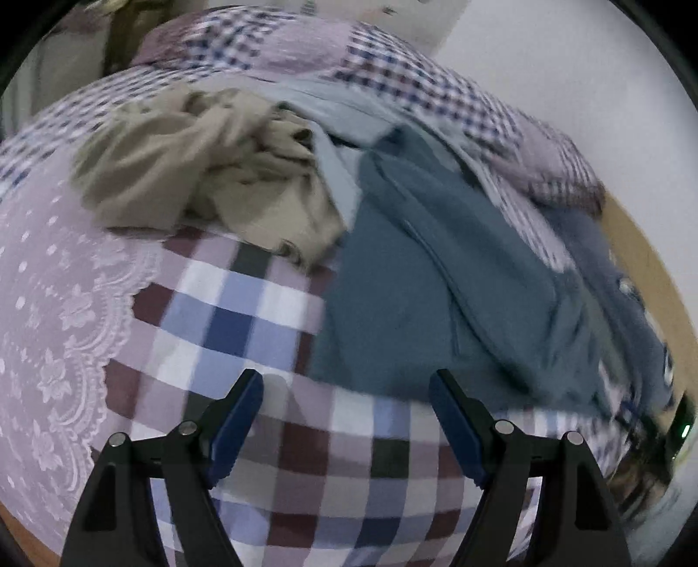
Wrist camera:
- What's the camera's distance to the point at [463, 278]?
- ~18.9cm.
- What's the camera's distance to the point at [186, 439]?
- ~6.3cm.
- What's the camera's distance to the point at [545, 316]?
- ~26.8cm.
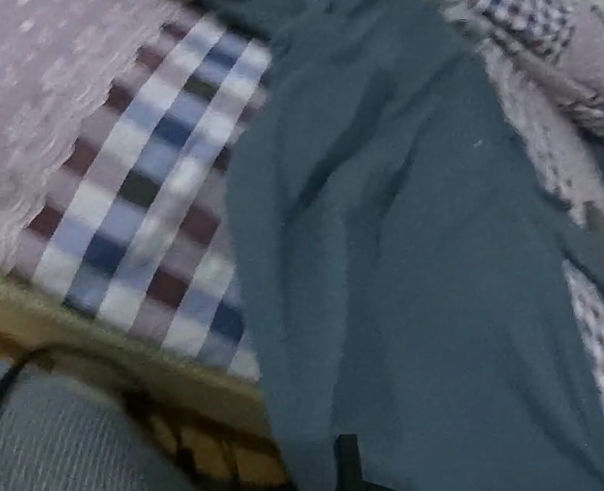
- What's the camera's distance to the point at [475, 231]?
- ~45.6cm.
- What's the camera's distance to the point at [54, 13]?
- ~30.0cm.
- What's the camera's distance to the point at [496, 330]?
- ~40.6cm.
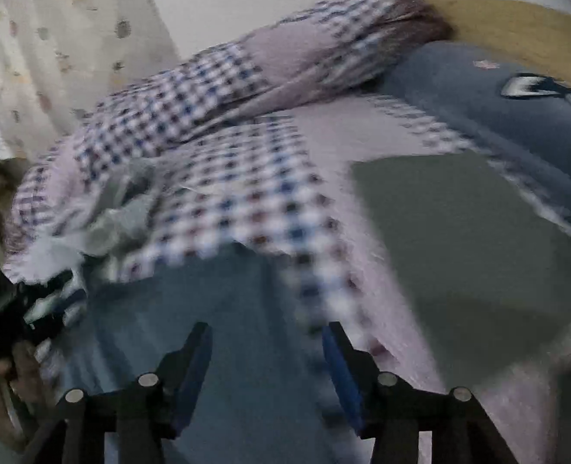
- What's the camera's distance to the point at [319, 324]?
- ~22.4cm.
- What's the camera's distance to the point at [97, 238]?
- ~34.3cm.
- What's the camera's distance to the point at [223, 88]?
- ~63.1cm.
